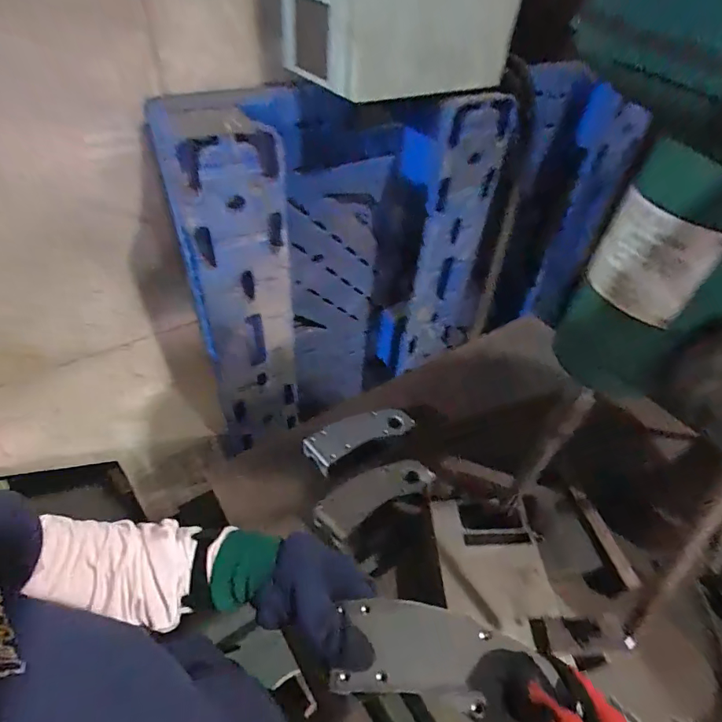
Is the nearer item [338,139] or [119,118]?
[119,118]

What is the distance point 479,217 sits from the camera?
86.5cm

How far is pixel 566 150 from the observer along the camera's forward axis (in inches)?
40.07

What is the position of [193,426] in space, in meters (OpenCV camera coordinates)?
(-0.395, 0.155, 1.038)

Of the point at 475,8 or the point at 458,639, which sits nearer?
the point at 458,639

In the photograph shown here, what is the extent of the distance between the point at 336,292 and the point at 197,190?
1.479 ft

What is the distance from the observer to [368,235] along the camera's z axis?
0.907 metres

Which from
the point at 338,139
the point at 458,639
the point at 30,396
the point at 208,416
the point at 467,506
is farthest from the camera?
the point at 208,416

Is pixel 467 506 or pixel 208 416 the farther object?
pixel 208 416

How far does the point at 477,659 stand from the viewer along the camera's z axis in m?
0.302

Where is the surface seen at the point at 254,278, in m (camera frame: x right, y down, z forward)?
(-0.167, -0.130, 0.689)

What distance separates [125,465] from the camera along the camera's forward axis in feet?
3.335

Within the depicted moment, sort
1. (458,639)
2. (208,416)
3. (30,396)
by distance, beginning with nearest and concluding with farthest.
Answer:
(458,639), (30,396), (208,416)

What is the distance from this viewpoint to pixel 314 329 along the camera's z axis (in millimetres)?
1024

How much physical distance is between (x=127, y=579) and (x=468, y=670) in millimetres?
270

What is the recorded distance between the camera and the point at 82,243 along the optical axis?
2.179 feet

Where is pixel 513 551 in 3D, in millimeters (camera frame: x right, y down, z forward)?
(174, 218, 502)

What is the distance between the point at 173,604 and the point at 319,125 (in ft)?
2.161

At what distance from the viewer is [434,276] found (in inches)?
36.53

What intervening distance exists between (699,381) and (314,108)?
2.046 feet

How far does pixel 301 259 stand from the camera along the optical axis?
87.1 centimetres

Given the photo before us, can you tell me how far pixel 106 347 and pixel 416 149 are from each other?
0.677 meters

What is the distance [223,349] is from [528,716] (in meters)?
0.695
